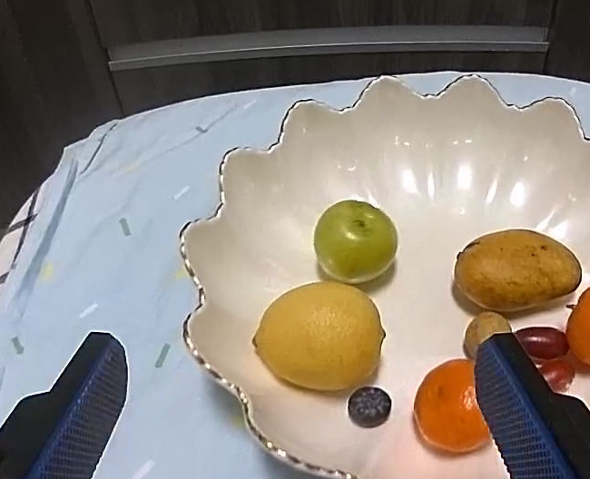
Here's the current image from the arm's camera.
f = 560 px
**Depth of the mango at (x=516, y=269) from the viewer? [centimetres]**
~28.6 cm

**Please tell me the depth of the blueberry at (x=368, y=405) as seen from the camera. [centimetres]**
~27.0 cm

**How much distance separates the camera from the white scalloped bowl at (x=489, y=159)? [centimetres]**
~35.7 cm

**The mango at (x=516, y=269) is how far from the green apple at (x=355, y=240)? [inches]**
~3.6 in

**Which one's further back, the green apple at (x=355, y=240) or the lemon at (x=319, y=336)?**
the green apple

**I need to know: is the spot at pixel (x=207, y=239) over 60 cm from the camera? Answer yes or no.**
no

